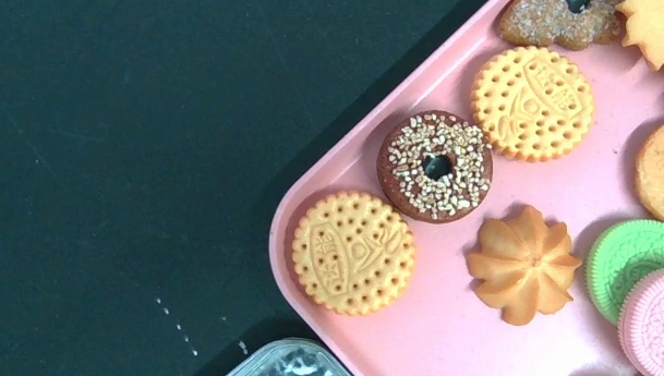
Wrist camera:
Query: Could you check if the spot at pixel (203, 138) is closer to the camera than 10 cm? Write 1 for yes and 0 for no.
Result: 0
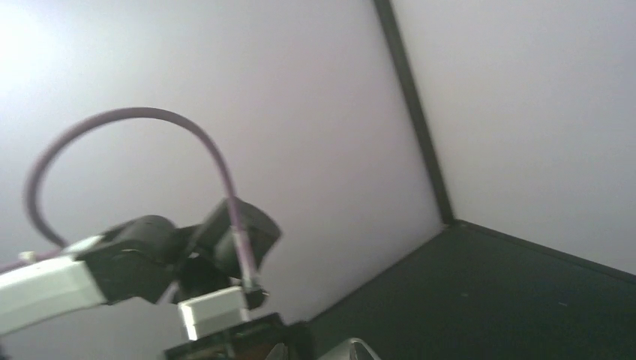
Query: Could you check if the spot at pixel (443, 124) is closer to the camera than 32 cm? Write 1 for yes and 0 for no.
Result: 0
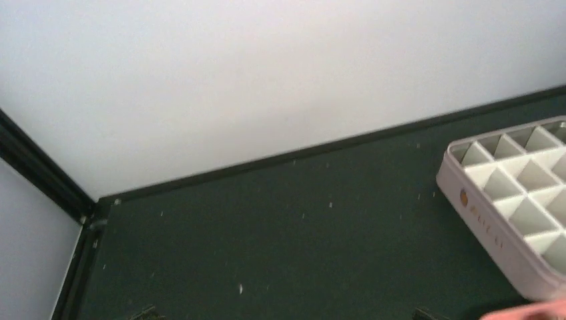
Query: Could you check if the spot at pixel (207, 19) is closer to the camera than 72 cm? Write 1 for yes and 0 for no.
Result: 1
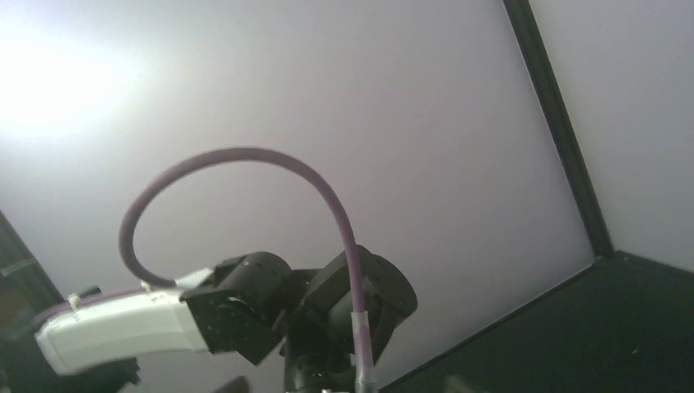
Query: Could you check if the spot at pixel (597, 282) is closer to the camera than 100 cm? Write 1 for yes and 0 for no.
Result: 1
